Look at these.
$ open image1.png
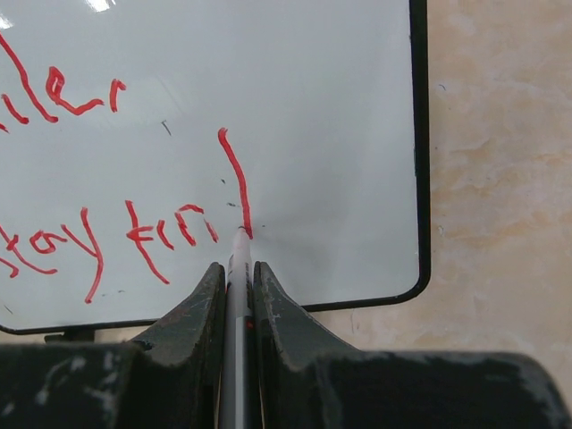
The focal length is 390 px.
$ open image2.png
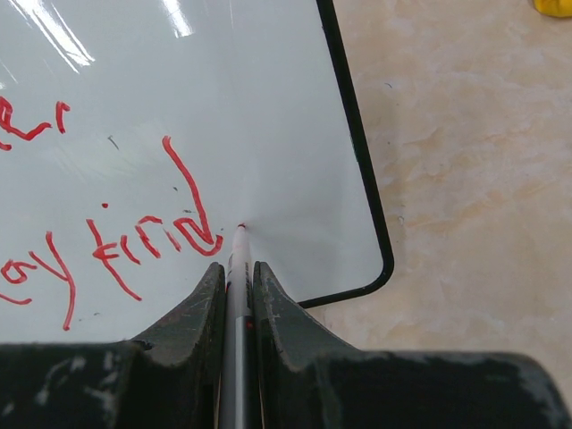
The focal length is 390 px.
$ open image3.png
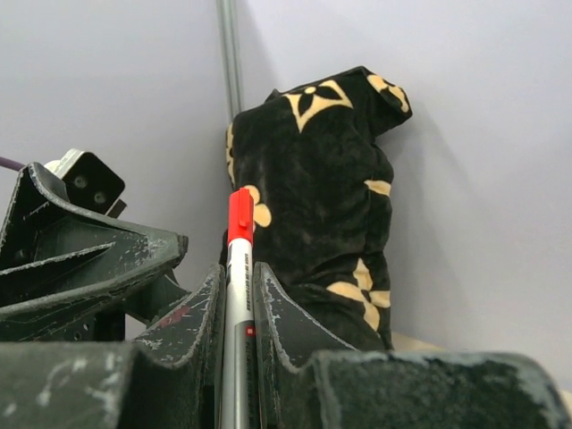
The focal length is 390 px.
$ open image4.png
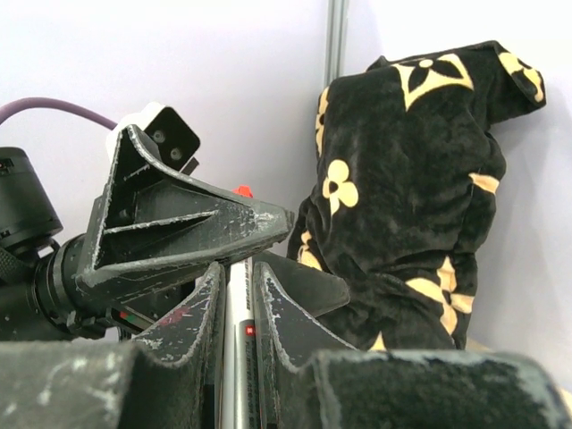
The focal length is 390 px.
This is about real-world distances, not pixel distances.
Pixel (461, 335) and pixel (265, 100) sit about 23.0 inches from each other.
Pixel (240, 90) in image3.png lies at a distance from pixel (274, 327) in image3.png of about 38.2 inches.
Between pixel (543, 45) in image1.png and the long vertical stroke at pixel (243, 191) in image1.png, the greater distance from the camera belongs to pixel (543, 45) in image1.png.
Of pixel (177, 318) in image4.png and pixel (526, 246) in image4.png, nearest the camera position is pixel (177, 318) in image4.png.
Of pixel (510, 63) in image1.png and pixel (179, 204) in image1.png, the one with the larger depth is pixel (510, 63) in image1.png.
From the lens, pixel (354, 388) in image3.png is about 1.3 inches away.
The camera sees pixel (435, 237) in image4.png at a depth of 24.9 inches.
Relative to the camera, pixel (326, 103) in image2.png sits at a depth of 6.6 inches.
